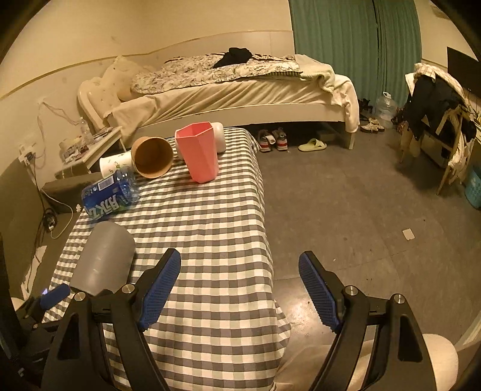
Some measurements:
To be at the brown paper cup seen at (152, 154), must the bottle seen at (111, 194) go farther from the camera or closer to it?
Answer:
farther
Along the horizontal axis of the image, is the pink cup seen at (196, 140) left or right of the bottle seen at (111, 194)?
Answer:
right
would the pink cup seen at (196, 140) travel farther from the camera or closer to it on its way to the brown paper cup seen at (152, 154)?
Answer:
farther
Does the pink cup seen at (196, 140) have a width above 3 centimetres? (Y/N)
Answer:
Y
